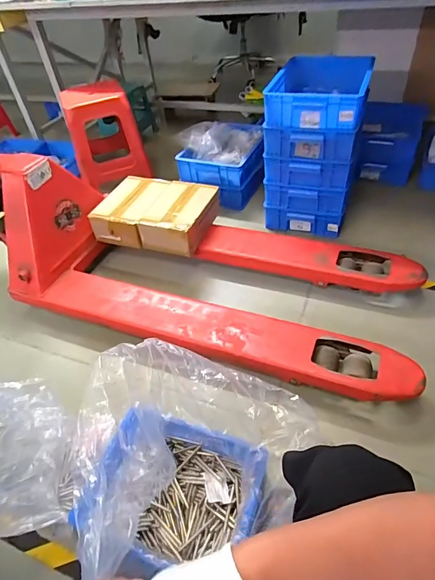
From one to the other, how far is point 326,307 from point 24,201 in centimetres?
100.7

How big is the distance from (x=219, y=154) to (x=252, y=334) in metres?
0.841

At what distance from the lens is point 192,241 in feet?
4.203

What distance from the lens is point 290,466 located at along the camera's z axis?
58.5 cm

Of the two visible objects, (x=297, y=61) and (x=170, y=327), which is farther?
(x=297, y=61)

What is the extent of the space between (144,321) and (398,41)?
156.9cm

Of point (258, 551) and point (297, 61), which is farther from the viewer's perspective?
point (297, 61)

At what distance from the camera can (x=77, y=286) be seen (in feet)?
3.999

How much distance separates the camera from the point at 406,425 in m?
0.923

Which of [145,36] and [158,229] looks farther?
[145,36]

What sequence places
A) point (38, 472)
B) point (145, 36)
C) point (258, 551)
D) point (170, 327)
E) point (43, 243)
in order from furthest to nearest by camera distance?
1. point (145, 36)
2. point (43, 243)
3. point (170, 327)
4. point (38, 472)
5. point (258, 551)

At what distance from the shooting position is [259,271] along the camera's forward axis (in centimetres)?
131.6

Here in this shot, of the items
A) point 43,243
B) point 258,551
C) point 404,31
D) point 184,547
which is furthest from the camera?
point 404,31

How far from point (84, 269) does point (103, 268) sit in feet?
0.231

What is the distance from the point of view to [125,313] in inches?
44.30

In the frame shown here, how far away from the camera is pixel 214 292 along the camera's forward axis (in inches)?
53.31

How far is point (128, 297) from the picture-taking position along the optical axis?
118.1 cm

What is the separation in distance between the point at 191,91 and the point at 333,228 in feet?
5.193

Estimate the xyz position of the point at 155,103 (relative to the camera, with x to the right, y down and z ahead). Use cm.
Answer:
(-42.3, -126.6, 252.6)

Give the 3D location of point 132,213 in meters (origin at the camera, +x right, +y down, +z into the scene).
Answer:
(-0.298, -0.265, 1.299)

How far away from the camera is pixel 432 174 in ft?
5.134

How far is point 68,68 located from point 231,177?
1298mm

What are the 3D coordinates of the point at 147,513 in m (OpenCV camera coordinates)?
(-0.148, 0.470, 0.782)
